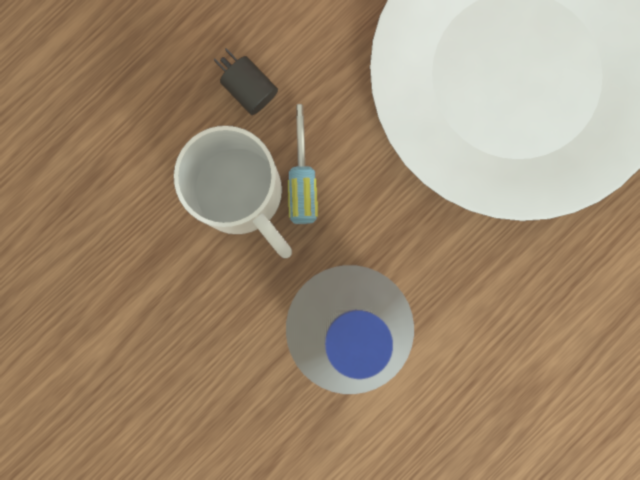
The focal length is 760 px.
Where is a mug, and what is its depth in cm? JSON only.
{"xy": [230, 183], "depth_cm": 63.8}
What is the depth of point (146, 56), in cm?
64.9
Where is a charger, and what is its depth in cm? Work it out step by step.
Location: (247, 83)
Edge pixels: (229, 92), (255, 66)
Apparent span = sqrt((255 - 229)**2 + (92 - 66)**2) = 37 px
Physical span ~ 3.0 cm
Depth = focal length * physical span / apparent span = 760 * 3.0 / 37 = 61.6 cm
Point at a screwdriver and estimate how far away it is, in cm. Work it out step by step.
Location: (302, 181)
Edge pixels: (299, 104), (303, 223)
Apparent span = sqrt((303 - 299)**2 + (223 - 104)**2) = 119 px
Physical span ~ 10.0 cm
Depth = focal length * physical span / apparent span = 760 * 10.0 / 119 = 63.9 cm
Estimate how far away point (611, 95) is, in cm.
63.9
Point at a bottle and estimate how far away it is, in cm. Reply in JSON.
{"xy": [352, 331], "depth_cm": 33.5}
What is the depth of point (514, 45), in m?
0.644
